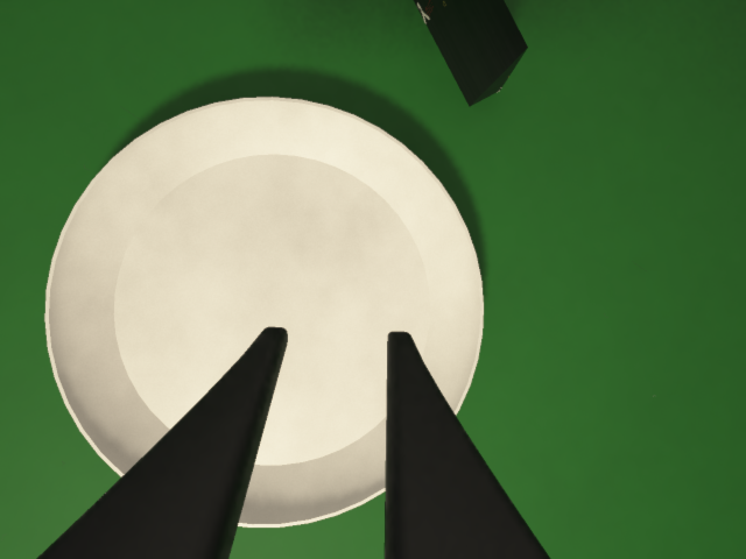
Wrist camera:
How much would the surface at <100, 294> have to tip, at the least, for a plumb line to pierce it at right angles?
37 deg
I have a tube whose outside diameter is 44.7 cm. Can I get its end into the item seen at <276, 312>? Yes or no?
no
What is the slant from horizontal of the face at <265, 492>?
42 deg
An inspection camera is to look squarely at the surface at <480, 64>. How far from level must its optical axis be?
0 deg
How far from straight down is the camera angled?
8 deg
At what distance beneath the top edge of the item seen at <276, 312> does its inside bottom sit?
2.3 cm
